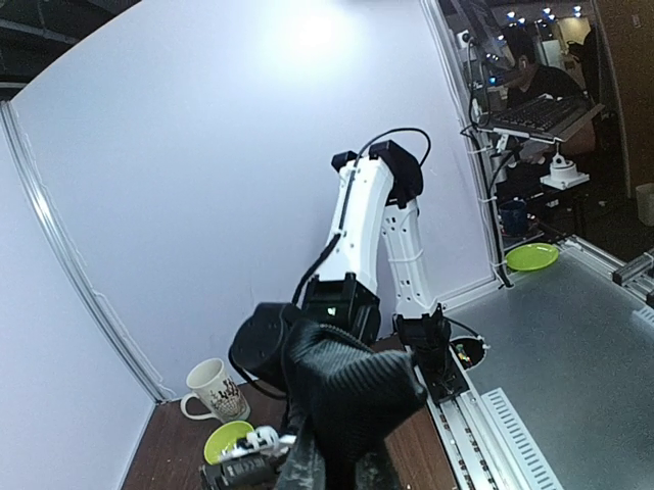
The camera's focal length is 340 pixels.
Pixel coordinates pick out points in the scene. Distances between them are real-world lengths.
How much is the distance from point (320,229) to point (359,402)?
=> 27 in
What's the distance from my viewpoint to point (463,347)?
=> 26 in
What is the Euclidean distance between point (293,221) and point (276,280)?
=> 6 in
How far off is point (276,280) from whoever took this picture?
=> 31 in
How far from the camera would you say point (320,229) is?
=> 30 in
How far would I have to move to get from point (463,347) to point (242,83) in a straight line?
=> 28 in
